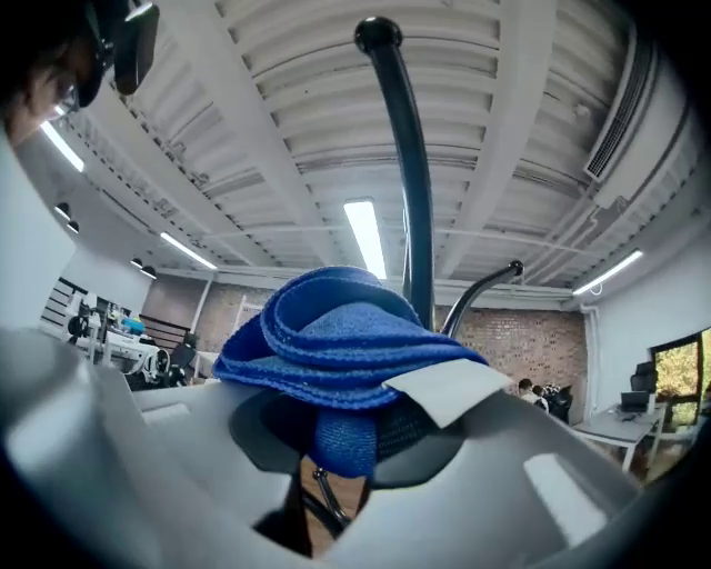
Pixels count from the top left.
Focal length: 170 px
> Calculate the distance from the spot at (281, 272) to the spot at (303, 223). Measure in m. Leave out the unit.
1.40
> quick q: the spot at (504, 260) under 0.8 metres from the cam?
Nope
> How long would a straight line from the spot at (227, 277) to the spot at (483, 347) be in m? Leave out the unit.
5.25
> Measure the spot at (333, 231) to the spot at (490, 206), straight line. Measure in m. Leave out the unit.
1.72
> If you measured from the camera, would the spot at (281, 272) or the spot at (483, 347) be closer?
spot at (483, 347)
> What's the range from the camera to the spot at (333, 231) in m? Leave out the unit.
2.13
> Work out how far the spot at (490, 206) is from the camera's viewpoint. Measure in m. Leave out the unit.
1.03
